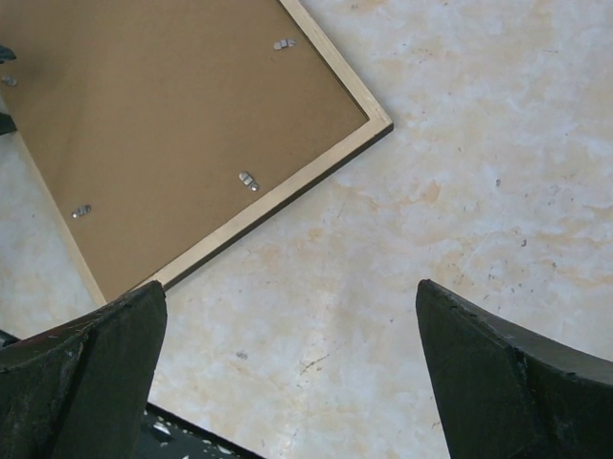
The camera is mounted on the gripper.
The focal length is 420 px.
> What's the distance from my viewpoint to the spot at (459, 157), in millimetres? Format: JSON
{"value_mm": 374}
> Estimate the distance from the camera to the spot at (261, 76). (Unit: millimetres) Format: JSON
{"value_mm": 414}
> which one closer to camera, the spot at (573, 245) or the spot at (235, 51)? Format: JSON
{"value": "spot at (573, 245)"}
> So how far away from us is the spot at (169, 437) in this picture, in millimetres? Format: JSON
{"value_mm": 390}
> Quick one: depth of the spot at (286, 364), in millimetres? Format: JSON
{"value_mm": 380}
